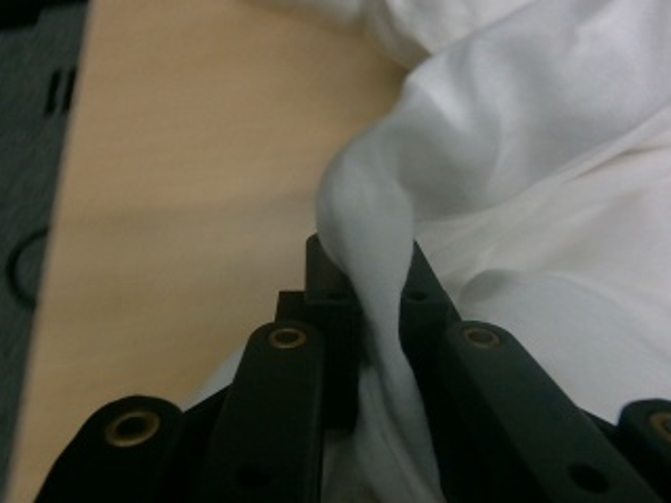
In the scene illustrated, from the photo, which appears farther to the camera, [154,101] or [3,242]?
[3,242]

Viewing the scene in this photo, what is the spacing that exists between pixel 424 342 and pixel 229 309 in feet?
0.216

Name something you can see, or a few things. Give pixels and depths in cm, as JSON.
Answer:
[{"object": "white garment", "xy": [583, 210], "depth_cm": 11.8}]

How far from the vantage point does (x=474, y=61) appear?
0.418ft

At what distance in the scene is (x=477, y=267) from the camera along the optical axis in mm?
112

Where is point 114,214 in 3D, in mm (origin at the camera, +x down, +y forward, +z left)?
(-12, 142, 71)

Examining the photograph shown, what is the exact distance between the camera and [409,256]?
0.094m

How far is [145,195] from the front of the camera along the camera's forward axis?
0.144 meters

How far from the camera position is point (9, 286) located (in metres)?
0.856

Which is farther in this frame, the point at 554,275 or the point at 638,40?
the point at 638,40

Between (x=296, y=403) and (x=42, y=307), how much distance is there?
0.361ft

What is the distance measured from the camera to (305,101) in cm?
15.1

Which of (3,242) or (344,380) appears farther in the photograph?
(3,242)

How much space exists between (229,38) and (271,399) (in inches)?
5.77

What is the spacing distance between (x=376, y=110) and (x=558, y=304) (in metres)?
0.082

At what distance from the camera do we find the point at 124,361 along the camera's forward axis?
0.406 feet

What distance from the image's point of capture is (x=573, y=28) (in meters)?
0.141

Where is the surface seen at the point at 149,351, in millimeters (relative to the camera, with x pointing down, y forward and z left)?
(28, 124, 52)
